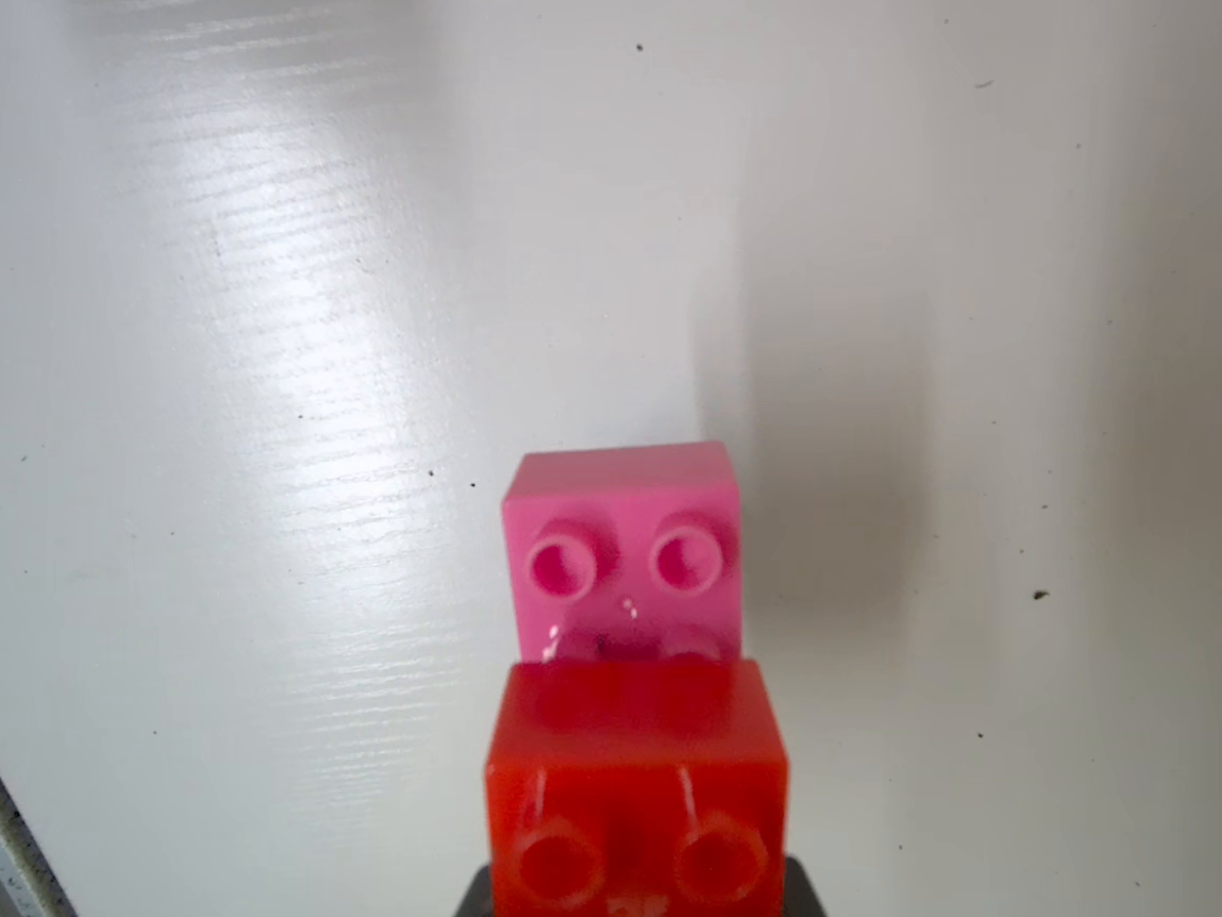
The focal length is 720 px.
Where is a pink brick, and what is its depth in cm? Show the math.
Pixel: (620, 523)
Opposite edges: (508, 554), (740, 550)
Size in pixels = sqrt((740 - 508)^2 + (554 - 550)^2) = 232 px
Physical size: about 2.8 cm
Depth = focal length * physical size / size in pixels = 720 * 2.8 / 232 = 8.7 cm
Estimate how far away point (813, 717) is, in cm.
22.3
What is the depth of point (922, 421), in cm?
19.0
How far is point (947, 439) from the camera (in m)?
0.19
